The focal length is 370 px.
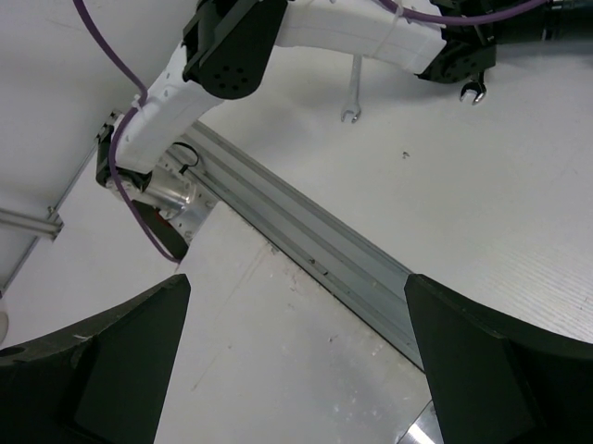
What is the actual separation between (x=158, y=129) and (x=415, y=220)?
0.328 m

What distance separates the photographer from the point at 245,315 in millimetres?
512

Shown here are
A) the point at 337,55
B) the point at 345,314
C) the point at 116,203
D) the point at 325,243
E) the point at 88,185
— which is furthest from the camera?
the point at 88,185

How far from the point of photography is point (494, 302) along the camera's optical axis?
371 mm

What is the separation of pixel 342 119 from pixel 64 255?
66.5 cm

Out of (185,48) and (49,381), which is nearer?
(49,381)

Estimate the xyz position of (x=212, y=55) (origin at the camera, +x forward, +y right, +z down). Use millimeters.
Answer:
(327, -80, -153)

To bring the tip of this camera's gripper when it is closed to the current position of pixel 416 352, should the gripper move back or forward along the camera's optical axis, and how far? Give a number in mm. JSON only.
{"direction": "forward", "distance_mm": 248}

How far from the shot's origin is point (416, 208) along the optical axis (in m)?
0.435

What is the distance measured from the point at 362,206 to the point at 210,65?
0.246 m

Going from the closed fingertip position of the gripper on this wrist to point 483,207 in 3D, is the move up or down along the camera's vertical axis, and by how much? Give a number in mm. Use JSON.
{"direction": "up", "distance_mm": 42}

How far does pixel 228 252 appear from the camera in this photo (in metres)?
0.554

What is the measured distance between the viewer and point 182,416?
520 millimetres

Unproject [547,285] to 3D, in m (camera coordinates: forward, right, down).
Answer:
(0.352, 0.240, 0.060)

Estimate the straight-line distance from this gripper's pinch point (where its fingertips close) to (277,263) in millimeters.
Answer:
361

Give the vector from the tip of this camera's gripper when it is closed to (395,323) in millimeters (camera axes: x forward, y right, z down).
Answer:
(266, 109, 90)

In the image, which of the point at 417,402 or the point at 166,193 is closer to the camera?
the point at 417,402

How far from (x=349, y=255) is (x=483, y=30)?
0.935ft

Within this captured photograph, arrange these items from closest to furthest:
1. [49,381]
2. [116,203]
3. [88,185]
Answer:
[49,381] → [116,203] → [88,185]

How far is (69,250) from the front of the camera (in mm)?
775

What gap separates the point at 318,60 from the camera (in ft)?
1.870

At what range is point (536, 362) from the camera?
0.225ft

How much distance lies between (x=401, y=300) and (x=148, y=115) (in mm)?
363

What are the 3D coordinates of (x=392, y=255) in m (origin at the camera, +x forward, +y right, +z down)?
(0.436, 0.109, 0.037)

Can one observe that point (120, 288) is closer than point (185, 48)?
No

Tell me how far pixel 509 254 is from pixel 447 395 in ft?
1.039

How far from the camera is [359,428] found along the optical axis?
0.401 m
